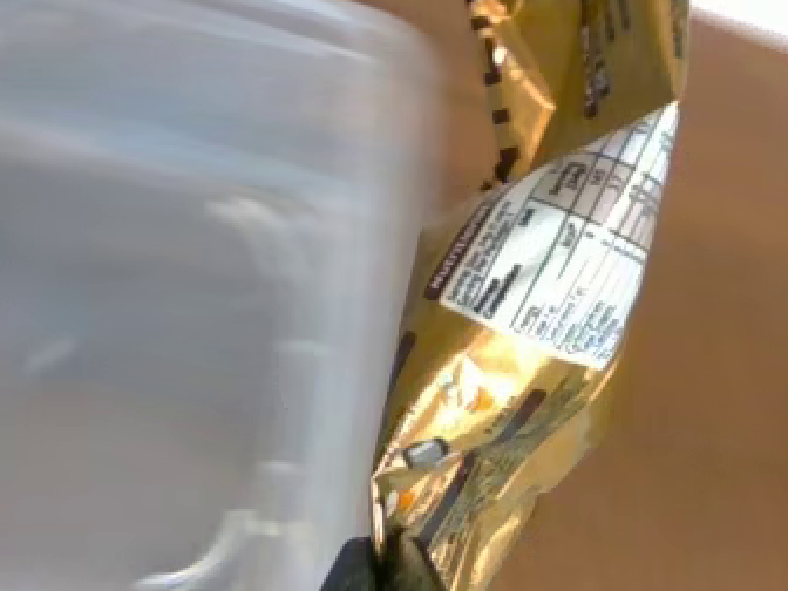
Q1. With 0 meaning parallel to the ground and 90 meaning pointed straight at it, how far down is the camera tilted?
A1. 62°.

